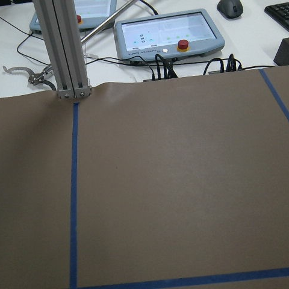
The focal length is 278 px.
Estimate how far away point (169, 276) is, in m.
0.369
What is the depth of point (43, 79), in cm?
79.6
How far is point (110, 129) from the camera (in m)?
0.532
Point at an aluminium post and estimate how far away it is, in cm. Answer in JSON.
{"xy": [65, 48], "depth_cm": 50.0}
